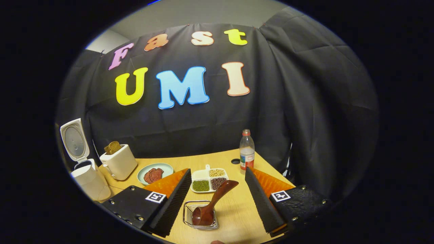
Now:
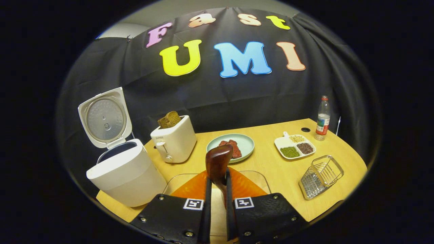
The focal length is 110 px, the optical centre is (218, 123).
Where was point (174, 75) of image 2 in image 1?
[123, 104]
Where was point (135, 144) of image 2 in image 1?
[90, 163]
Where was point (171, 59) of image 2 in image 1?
[122, 87]
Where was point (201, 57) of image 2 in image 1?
[145, 87]
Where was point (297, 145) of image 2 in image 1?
[212, 180]
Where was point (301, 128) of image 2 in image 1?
[232, 160]
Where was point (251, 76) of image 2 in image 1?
[187, 106]
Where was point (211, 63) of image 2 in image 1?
[154, 93]
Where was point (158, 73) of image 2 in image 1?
[112, 100]
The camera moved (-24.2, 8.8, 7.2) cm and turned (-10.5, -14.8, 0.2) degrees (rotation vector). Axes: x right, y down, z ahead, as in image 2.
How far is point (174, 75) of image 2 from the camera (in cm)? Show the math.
Match in image 1: (123, 104)
Lens distortion: too large to triangulate
Depth by eye ~ 63.8 cm
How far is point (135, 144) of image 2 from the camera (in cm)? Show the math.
Match in image 1: (90, 163)
Lens distortion: too large to triangulate
Depth by eye ~ 30.8 cm
